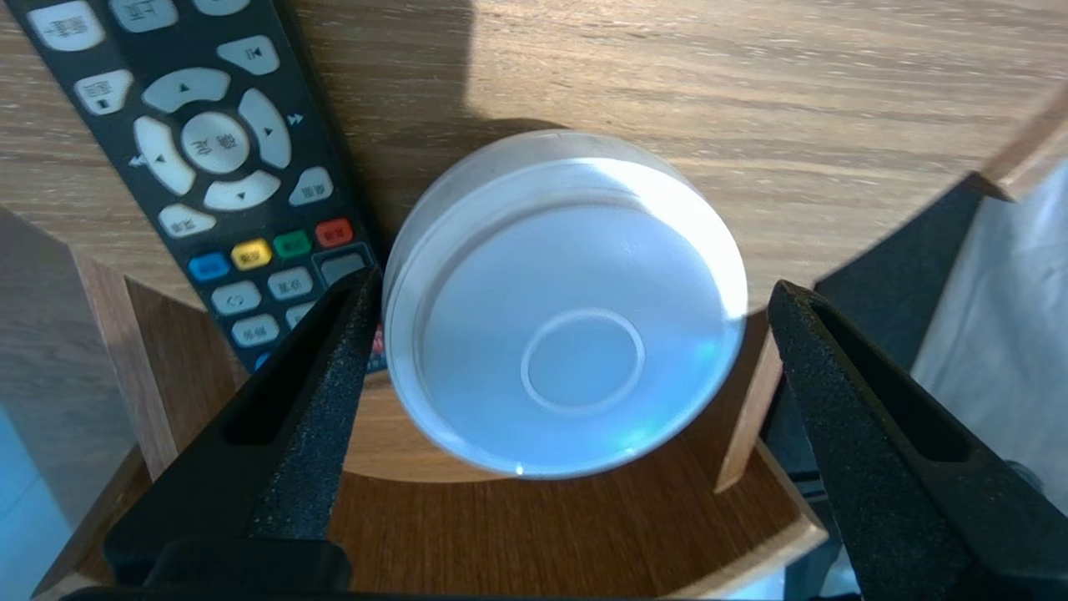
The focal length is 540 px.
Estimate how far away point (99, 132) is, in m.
0.11
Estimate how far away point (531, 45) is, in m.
0.14
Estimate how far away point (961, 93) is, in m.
0.16
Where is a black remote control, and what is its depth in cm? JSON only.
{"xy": [208, 159], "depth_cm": 11.8}
